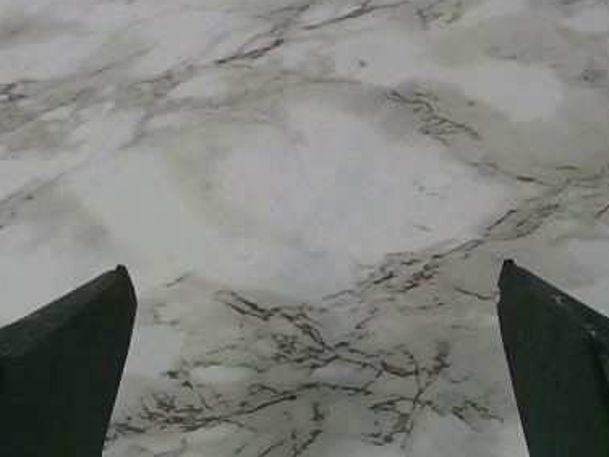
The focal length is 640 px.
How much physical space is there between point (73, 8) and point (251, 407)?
0.210m

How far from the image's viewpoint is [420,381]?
7.72 inches

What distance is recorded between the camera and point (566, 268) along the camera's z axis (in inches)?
8.15

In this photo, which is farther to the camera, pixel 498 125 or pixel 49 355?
pixel 498 125

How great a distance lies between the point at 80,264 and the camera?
9.15 inches

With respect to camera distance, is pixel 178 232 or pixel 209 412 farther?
pixel 178 232

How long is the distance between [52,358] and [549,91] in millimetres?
206

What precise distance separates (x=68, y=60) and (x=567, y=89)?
21.3 cm

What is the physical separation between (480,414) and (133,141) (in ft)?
0.541

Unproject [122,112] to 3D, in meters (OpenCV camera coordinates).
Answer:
(-0.075, -0.048, 0.265)

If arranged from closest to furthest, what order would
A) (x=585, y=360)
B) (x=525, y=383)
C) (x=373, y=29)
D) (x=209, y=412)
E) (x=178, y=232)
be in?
(x=585, y=360)
(x=525, y=383)
(x=209, y=412)
(x=178, y=232)
(x=373, y=29)

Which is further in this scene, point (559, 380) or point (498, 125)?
point (498, 125)

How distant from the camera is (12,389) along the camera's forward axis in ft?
0.323

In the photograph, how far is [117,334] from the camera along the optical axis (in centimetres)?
14.4

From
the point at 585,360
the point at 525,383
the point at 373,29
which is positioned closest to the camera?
the point at 585,360

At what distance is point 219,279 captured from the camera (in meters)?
0.222

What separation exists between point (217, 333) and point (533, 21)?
182 millimetres

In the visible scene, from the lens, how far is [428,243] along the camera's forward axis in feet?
0.715

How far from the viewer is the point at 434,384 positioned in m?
0.195

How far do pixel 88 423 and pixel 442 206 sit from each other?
5.54 inches

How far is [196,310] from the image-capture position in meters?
0.218

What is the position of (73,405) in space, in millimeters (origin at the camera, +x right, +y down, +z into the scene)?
(-42, 33, 120)

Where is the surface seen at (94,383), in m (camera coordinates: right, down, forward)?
(-0.042, 0.031, 0.130)
